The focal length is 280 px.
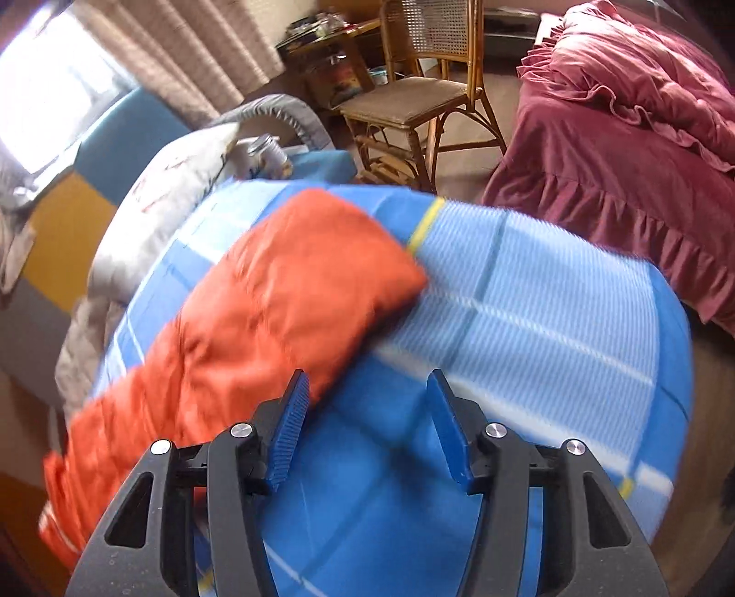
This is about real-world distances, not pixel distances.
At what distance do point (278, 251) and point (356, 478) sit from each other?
0.136 m

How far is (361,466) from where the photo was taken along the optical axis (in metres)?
0.129

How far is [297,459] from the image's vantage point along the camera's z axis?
141 millimetres

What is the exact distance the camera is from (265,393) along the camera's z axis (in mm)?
132

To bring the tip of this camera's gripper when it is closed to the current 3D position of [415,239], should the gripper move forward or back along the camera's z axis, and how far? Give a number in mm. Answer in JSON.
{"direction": "forward", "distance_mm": 53}

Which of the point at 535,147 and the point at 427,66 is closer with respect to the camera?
the point at 535,147

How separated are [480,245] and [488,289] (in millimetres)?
32

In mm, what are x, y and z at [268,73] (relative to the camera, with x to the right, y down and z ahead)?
(-457, -1086, 922)

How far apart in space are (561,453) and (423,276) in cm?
11.3

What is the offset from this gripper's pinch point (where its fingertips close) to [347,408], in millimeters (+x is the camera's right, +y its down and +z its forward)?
(-12, 18, 17)

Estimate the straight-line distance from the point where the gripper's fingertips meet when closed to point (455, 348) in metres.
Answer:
0.048

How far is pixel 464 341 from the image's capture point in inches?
5.54

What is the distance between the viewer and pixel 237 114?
0.597 meters

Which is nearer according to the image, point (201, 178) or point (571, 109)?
point (571, 109)

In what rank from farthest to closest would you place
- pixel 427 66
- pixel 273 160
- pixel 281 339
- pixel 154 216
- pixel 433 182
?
pixel 427 66
pixel 433 182
pixel 273 160
pixel 154 216
pixel 281 339

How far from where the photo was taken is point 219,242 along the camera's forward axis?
0.265 meters

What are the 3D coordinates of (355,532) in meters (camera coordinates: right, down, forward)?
(-0.006, 0.116, 0.111)

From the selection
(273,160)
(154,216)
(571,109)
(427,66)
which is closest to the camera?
(571,109)

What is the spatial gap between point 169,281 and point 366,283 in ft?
0.837

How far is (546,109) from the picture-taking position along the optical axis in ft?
1.014

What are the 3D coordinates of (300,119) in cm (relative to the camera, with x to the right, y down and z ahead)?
(-16.5, -46.0, 57.3)

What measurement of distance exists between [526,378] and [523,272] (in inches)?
2.42

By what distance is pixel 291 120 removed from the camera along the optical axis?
57.2 cm

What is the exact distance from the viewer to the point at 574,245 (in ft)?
0.446

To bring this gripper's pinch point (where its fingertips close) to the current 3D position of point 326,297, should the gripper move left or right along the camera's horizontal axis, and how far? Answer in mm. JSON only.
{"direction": "left", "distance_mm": 22}

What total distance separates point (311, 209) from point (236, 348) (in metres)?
0.098

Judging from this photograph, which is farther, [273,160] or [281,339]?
[273,160]
